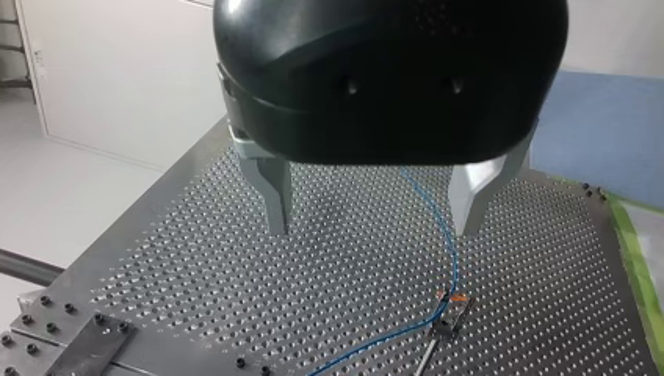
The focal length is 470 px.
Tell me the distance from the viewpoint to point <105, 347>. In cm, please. 52.5
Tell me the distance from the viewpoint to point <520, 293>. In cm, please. 72.4
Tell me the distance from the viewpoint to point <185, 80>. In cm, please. 167.4
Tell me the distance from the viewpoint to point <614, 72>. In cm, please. 137.4
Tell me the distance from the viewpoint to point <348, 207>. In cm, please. 82.1
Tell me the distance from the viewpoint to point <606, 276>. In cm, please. 79.5
